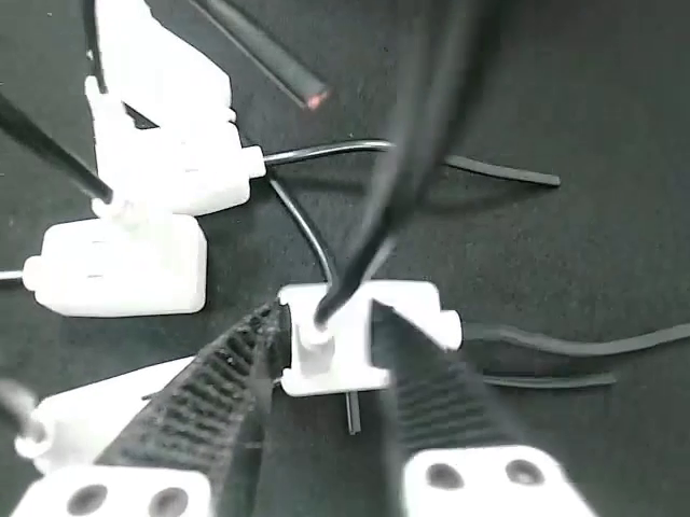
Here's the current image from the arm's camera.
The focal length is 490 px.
point (354, 113) camera distance: 20.7 cm
farther of point (539, 425) and point (312, 58): point (312, 58)
range to point (64, 294): 15.3 cm
point (159, 95) → point (539, 425) length: 17.8 cm
depth at point (55, 237): 15.8 cm
point (159, 95) distance from viewpoint: 18.1 cm
